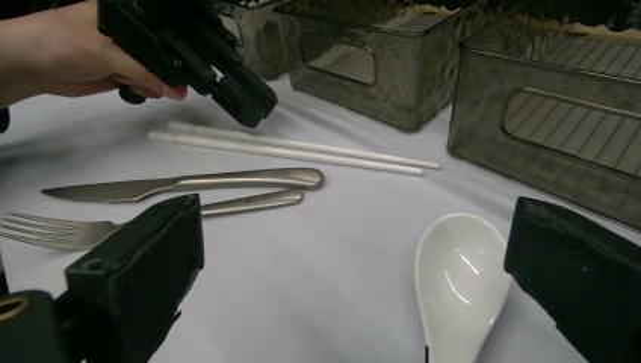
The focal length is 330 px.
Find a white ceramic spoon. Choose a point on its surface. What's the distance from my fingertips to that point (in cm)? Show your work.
Where the fingertips would meet: at (346, 200), depth ≈ 11.2 cm
White ceramic spoon: at (461, 285), depth ≈ 15.0 cm
Forward = object depth - fingertip depth = 15.0 - 11.2 = 3.8 cm
Right of the fingertips ≈ 5.6 cm
Down from the fingertips ≈ 4.1 cm
Distance = sqrt(forward^2 + right^2 + down^2) = sqrt(3.8^2 + 5.6^2 + 4.1^2) = 7.9 cm
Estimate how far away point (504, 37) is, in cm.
22.4
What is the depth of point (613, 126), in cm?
22.7
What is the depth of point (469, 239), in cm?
16.0
